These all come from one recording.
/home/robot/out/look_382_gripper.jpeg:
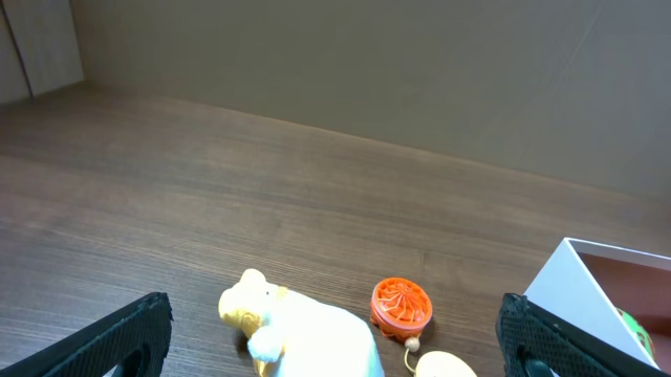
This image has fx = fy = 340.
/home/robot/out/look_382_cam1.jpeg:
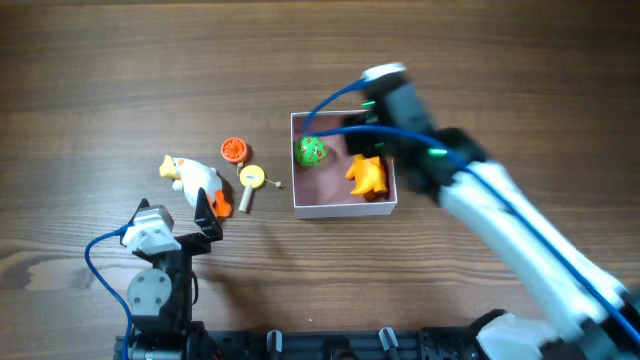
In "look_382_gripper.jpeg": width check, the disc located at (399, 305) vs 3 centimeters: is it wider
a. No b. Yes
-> b. Yes
